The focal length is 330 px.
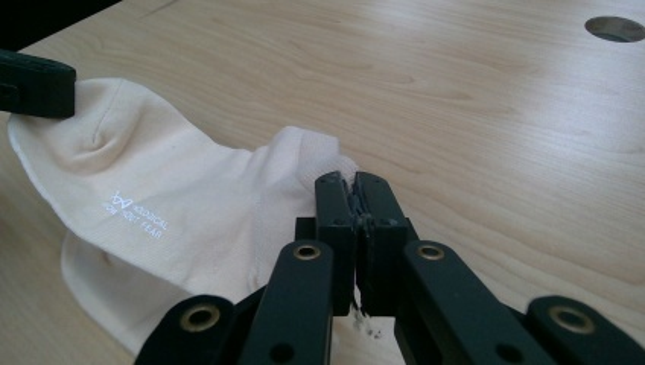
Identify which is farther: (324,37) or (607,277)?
(324,37)

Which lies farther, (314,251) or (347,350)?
(347,350)

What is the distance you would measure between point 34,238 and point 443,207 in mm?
270

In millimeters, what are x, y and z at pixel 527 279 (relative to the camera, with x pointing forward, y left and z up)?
(177, -110, -52)

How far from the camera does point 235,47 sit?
349mm

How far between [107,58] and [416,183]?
35.3 centimetres

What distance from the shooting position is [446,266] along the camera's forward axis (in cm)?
6.5

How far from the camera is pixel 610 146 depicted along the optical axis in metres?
0.23

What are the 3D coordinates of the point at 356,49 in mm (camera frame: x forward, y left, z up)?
(327, -34, 132)

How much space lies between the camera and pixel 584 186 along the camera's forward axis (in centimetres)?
20.9

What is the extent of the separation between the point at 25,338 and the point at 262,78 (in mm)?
248

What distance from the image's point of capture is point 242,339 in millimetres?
58

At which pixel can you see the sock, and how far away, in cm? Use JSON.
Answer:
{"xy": [152, 198], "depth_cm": 15.1}

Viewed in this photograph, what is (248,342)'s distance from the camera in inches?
1.91

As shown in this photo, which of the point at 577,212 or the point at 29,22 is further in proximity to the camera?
the point at 29,22

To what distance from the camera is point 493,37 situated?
0.32 m

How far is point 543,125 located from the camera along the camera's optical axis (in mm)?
245

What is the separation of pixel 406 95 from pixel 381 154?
2.84 inches
